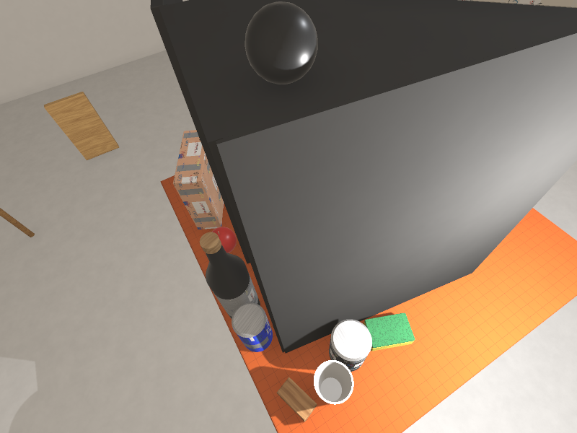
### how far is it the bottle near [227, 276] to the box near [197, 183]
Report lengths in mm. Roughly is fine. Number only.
266

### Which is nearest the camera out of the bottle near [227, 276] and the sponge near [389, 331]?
bottle

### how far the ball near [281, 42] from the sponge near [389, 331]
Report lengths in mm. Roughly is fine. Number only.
612

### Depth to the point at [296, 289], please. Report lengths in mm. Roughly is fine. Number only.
433

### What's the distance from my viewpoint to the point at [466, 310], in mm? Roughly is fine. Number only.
705

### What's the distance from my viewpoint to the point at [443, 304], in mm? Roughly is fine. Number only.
717

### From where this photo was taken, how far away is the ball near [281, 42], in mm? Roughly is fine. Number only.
198

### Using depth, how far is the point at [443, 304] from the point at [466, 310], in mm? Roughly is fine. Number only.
48

